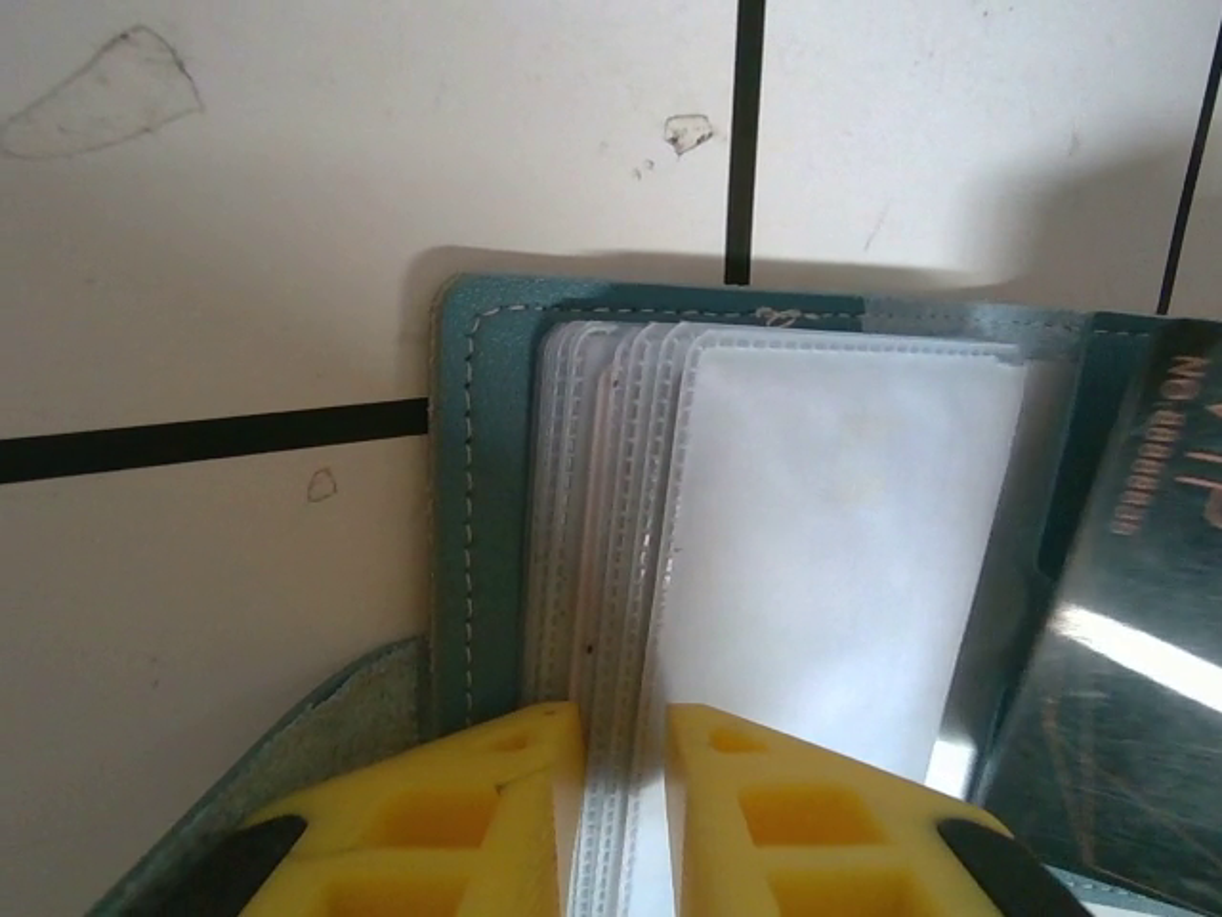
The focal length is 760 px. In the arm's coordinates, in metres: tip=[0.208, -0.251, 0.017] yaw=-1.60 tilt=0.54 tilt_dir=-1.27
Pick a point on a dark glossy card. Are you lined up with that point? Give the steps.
Dark glossy card: pixel (1127, 650)
Where the gripper would land: (618, 738)
Gap right in the picture ≈ 0.069 m
Gap up in the picture ≈ 0.004 m
Picture right, in the arm's axes = (cos(yaw), sin(yaw)) = (cos(-1.60), sin(-1.60)) = (-0.029, -1.000)
Picture up, in the arm's axes = (-sin(yaw), cos(yaw)) = (1.000, -0.029)
Move = gap right · picture right + gap up · picture up = 0.069 · (-0.029, -1.000) + 0.004 · (1.000, -0.029) = (0.002, -0.069) m
New position = tip + move = (0.208, -0.251) + (0.002, -0.069) = (0.210, -0.320) m
Length of the move = √(0.002² + (-0.069)²) = 0.069 m
Lined up (within 0.02 m)? 0.069 ≥ 0.02, so no
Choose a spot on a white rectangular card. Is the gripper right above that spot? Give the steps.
White rectangular card: pixel (841, 554)
Where the gripper would land: (618, 738)
Gap right in the picture ≈ 0.029 m
Gap up in the picture ≈ 0.020 m
Picture right, in the arm's axes = (cos(yaw), sin(yaw)) = (cos(-1.60), sin(-1.60)) = (-0.029, -1.000)
Picture up, in the arm's axes = (-sin(yaw), cos(yaw)) = (1.000, -0.029)
Move = gap right · picture right + gap up · picture up = 0.029 · (-0.029, -1.000) + 0.020 · (1.000, -0.029) = (0.019, -0.030) m
New position = tip + move = (0.208, -0.251) + (0.019, -0.030) = (0.227, -0.281) m
Length of the move = √(0.019² + (-0.030)²) = 0.036 m
Lined up (within 0.02 m)? 0.036 ≥ 0.02, so no
